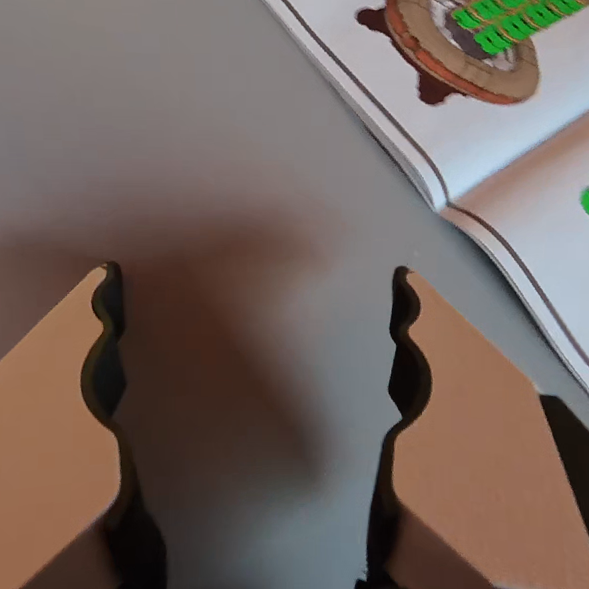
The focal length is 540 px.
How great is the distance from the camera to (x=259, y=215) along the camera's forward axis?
16.9 centimetres

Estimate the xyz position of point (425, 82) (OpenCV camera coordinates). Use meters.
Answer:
(0.046, -0.077, 0.202)

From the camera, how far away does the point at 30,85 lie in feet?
0.544

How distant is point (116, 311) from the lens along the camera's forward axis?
5.04 inches

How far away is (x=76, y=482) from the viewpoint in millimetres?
72

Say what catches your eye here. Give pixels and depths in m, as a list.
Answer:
- open instruction booklet (560, 156): 0.203 m

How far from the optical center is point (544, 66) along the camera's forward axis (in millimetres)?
218

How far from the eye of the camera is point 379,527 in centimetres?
7.6

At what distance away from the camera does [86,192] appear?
15.8 cm

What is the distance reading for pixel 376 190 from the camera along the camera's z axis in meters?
0.185
